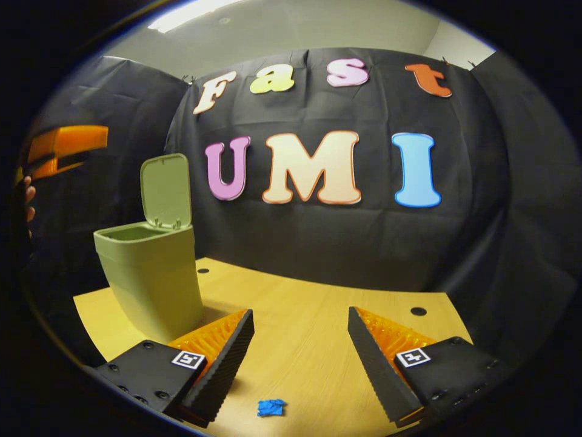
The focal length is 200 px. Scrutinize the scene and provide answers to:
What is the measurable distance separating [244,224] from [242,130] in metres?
0.513

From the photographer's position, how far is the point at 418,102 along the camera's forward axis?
1.765ft

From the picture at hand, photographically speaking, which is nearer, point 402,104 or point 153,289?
point 153,289

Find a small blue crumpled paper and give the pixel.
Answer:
(271, 407)

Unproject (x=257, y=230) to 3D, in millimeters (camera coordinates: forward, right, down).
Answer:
(833, -147, 61)

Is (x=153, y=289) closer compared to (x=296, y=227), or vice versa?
(x=153, y=289)

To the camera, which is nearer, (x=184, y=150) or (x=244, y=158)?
(x=244, y=158)

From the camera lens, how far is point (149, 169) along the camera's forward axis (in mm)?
433

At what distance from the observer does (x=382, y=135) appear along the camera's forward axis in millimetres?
613

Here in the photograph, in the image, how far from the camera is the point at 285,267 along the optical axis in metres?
0.799

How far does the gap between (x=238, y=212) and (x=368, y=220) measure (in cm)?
55.8

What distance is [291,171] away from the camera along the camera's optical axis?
75.2cm

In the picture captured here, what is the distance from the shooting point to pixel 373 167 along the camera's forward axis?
634 mm

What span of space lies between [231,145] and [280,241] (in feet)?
1.871

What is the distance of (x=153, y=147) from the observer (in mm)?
894

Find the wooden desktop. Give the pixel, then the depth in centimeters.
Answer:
(308,315), 50.5 centimeters

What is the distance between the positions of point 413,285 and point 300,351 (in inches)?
20.33

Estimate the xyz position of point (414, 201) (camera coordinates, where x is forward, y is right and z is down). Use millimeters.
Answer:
(579, 434, -70)

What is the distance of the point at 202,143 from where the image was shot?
0.937 meters
